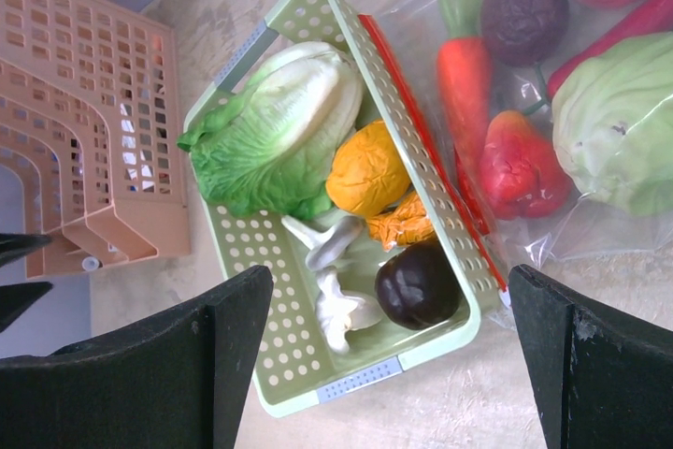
- In pixel coordinates with the origin at the top-left and y increasing downward, which has the smaller y value: the red chili at pixel (x=651, y=21) or the pale-green cabbage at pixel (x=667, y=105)?
- The red chili.
- Someone sharing the camera's viewpoint is told to glance toward the pale-green cabbage. With 12 o'clock straight ahead, should they glance nearer 9 o'clock or 3 o'clock?
- 3 o'clock.
- Sweeping your eyes across from the right edge, would the pale-green cabbage be seen after or before the midpoint?
- Before.
- If objects were handed over in order from the top of the image to the bottom, which of the pale-green cabbage or the red chili at pixel (x=651, y=21) would be handed over first?
- The red chili.
- Which half of the frame is the worse place to drop a tool that must not touch the red chili at pixel (x=651, y=21), left or right?
- Right.
